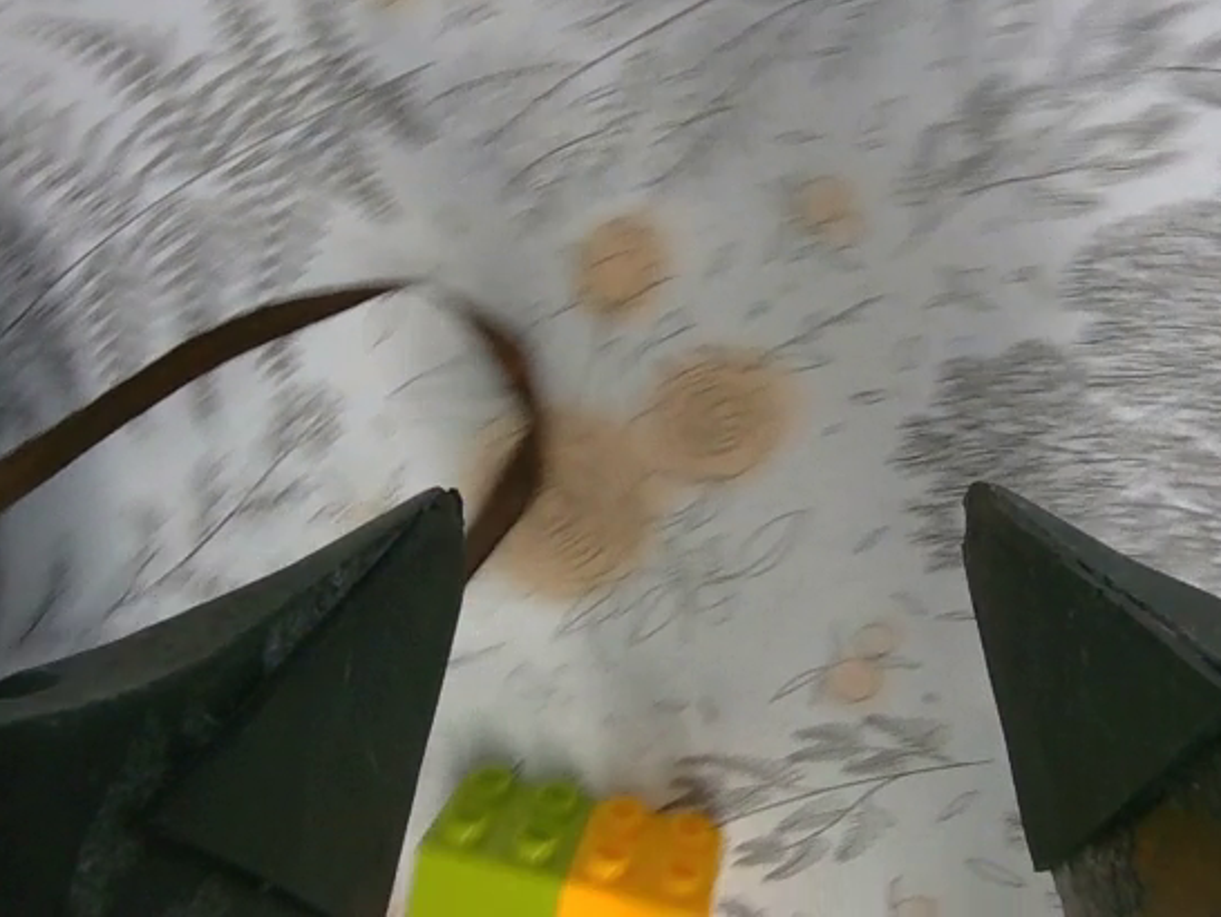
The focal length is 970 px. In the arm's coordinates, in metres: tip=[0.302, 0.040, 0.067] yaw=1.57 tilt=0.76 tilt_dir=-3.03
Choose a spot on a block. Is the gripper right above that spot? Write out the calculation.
Block: at (508, 828)
Spot straight below the gripper: (750, 438)
Offset right in the image ≈ -0.053 m
Offset up in the image ≈ -0.084 m
Image right, in the arm's axes = (cos(yaw), sin(yaw)) = (cos(1.57), sin(1.57)) = (0.001, 1.000)
Image up, in the arm's axes = (-sin(yaw), cos(yaw)) = (-1.000, 0.001)
Move = offset right · image right + offset up · image up = -0.053 · (0.001, 1.000) + (-0.084) · (-1.000, 0.001) = (0.084, -0.053) m
Goal = tip + move = (0.302, 0.040) + (0.084, -0.053) = (0.386, -0.013) m
Distance to move = √(0.084² + (-0.053)²) = 0.099 m
Lined up (within 0.02 m)? 0.099 ≥ 0.02, so no
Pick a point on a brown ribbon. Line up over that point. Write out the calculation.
Brown ribbon: at (119, 408)
Spot straight below the gripper: (750, 438)
Offset right in the image ≈ -0.150 m
Offset up in the image ≈ 0.006 m
Image right, in the arm's axes = (cos(yaw), sin(yaw)) = (cos(1.57), sin(1.57)) = (0.001, 1.000)
Image up, in the arm's axes = (-sin(yaw), cos(yaw)) = (-1.000, 0.001)
Move = offset right · image right + offset up · image up = -0.150 · (0.001, 1.000) + 0.006 · (-1.000, 0.001) = (-0.006, -0.150) m
Goal = tip + move = (0.302, 0.040) + (-0.006, -0.150) = (0.296, -0.110) m
Distance to move = √((-0.006)² + (-0.150)²) = 0.150 m
Lined up to begin with (within 0.02 m)? 0.150 ≥ 0.02, so no
